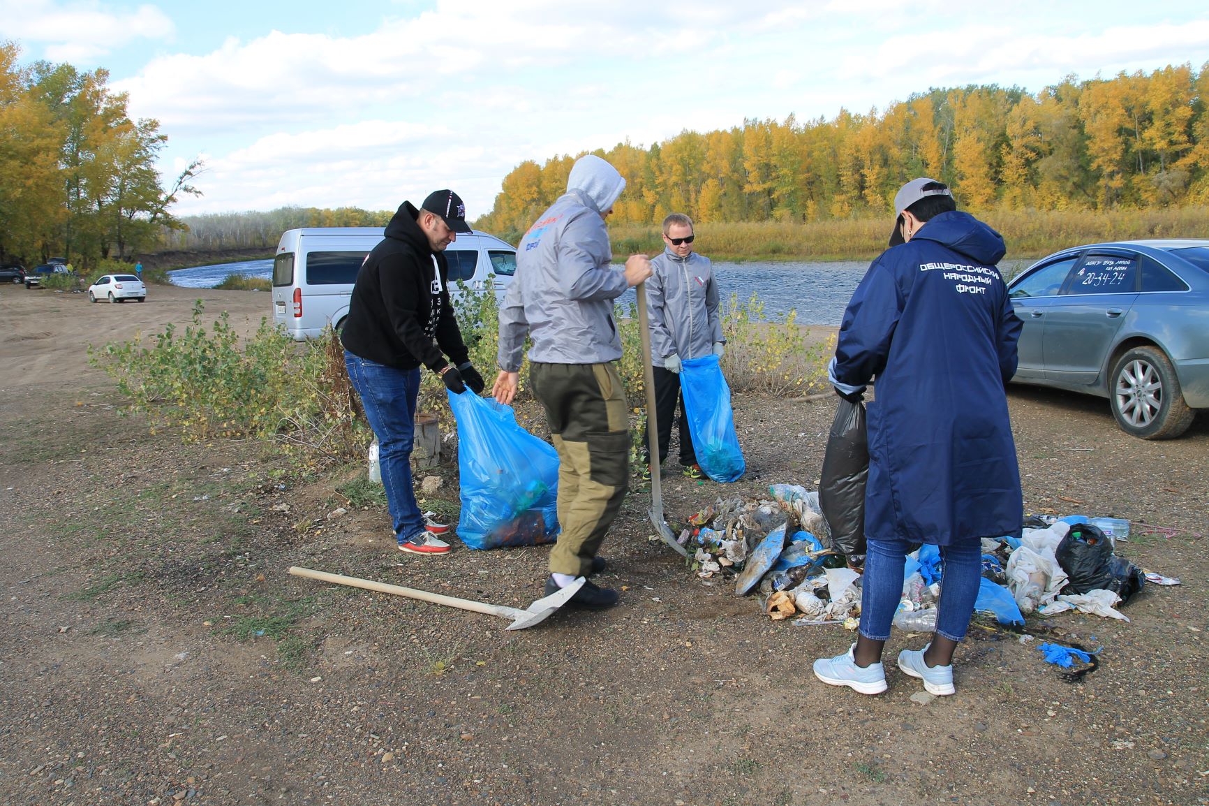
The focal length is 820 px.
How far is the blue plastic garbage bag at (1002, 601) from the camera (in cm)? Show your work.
Opposite edges: (976, 597), (1024, 621)
Physical size ≈ 21.6 cm
Apparent size = √((1024 - 976)² + (621 - 597)²) = 54 px
Depth = focal length · physical size / apparent size = 820 · 21.6 / 54 = 328.0 cm
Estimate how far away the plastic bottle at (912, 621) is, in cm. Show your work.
Opposite edges: (893, 620), (936, 620)
Physical size ≈ 17.5 cm
Apparent size = 936 - 893 = 43 px
Depth = focal length · physical size / apparent size = 820 · 17.5 / 43 = 333.7 cm
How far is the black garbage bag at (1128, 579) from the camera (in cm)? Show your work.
Opposite edges: (1110, 559), (1142, 589)
Physical size ≈ 18.9 cm
Apparent size = √((1142 - 1110)² + (589 - 559)²) = 44 px
Depth = focal length · physical size / apparent size = 820 · 18.9 / 44 = 352.2 cm
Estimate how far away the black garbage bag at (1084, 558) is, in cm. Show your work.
Opposite edges: (1083, 523), (1083, 592)
Physical size ≈ 29.6 cm
Apparent size = 592 - 523 = 69 px
Depth = focal length · physical size / apparent size = 820 · 29.6 / 69 = 351.8 cm
